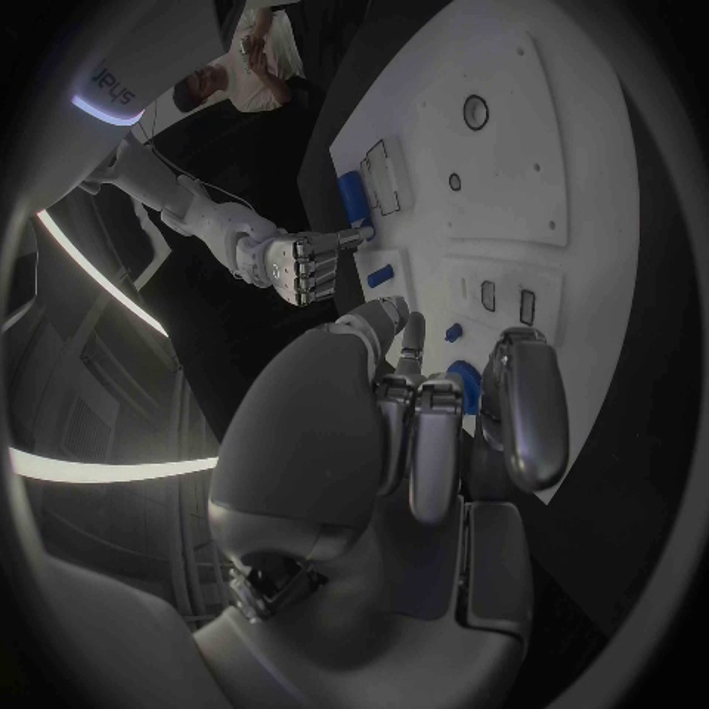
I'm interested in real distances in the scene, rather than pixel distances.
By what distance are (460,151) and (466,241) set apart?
0.211 feet

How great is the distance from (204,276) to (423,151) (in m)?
1.035

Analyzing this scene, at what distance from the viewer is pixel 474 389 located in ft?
0.661

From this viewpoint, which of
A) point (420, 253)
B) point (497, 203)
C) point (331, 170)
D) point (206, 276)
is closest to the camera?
point (497, 203)

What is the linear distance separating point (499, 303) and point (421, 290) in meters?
0.114

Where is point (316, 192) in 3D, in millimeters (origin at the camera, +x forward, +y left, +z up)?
(425, 99, 320)

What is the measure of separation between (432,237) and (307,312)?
0.876 meters

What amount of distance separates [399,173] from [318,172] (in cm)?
29.3

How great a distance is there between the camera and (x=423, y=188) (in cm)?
16.8

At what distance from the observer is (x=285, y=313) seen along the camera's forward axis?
0.967 metres

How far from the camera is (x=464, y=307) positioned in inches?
7.06

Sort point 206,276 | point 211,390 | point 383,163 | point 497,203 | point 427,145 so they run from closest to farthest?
point 497,203
point 427,145
point 383,163
point 206,276
point 211,390

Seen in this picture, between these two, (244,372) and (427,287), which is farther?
(244,372)

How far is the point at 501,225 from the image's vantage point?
11.1 centimetres

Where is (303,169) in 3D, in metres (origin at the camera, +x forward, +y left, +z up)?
(0.428, 0.140, 0.392)

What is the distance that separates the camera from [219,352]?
2.931 ft

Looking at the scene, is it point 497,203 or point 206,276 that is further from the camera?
point 206,276

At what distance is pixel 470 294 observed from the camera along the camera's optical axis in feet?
0.545

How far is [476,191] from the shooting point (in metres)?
0.116

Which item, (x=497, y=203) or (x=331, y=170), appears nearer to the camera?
(x=497, y=203)

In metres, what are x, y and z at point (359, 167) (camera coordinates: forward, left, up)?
(0.234, -0.004, 0.211)

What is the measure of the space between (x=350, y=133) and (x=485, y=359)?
0.961 ft

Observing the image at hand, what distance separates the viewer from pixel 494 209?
110 millimetres
